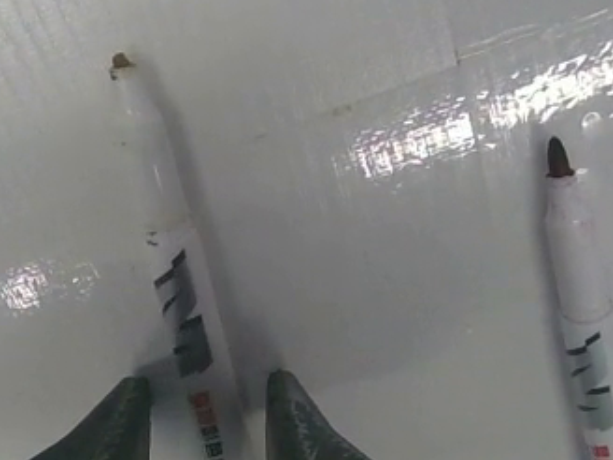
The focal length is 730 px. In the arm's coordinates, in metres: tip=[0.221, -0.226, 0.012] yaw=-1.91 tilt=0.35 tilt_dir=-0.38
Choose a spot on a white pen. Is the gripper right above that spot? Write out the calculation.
White pen: pixel (187, 303)
Going straight down, the gripper lands at: (208, 386)
Error right in the image ≈ -0.003 m
Error up in the image ≈ 0.021 m
Image right, in the arm's axes = (cos(yaw), sin(yaw)) = (cos(-1.91), sin(-1.91)) = (-0.333, -0.943)
Image up, in the arm's axes = (-sin(yaw), cos(yaw)) = (0.943, -0.333)
Move = error right × image right + error up × image up = -0.003 × (-0.333, -0.943) + 0.021 × (0.943, -0.333) = (0.021, -0.004) m
Target = tip + move = (0.221, -0.226) + (0.021, -0.004) = (0.242, -0.230) m
Length of the move = √(0.021² + (-0.004)²) = 0.021 m
Lined up (within 0.02 m)? 0.021 ≥ 0.02, so no
